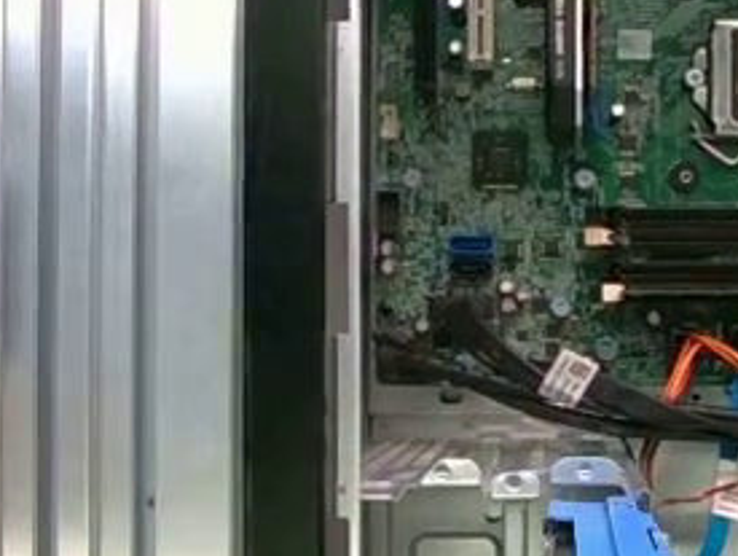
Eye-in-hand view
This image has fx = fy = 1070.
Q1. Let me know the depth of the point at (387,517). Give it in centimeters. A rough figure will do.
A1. About 42 centimeters.

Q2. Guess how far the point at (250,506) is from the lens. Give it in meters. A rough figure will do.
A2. It's about 0.26 meters away.

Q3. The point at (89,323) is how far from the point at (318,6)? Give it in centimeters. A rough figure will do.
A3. Estimated: 23 centimeters.

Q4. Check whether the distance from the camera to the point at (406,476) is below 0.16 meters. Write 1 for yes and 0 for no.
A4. 0

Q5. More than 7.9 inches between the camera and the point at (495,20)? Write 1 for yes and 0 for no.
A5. 1

